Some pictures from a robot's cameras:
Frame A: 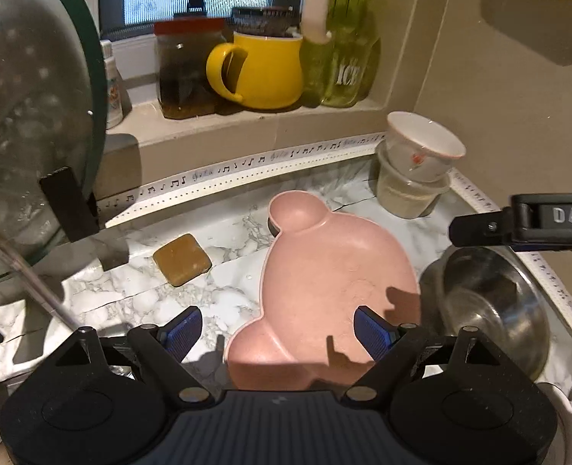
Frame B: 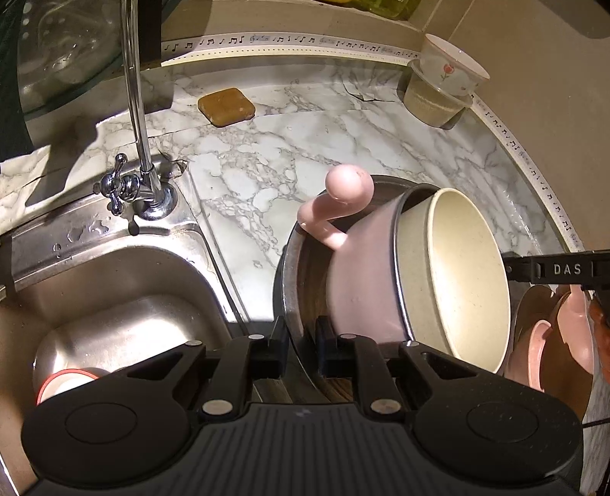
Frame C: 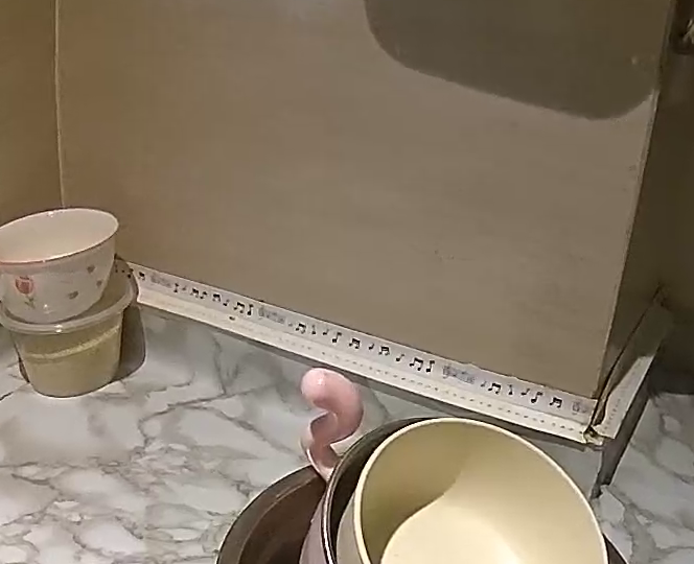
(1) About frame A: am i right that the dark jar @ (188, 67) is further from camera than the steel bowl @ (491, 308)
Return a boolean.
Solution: false
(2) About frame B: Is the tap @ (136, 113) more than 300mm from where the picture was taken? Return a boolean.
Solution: false
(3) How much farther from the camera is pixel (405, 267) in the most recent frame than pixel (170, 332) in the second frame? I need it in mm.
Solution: 231
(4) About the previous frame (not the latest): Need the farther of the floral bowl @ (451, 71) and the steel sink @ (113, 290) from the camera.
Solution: floral bowl
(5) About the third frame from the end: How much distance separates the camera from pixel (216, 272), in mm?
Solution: 295
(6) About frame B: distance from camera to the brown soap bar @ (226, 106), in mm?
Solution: 271
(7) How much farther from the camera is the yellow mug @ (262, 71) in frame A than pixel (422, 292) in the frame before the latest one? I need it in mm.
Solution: 147
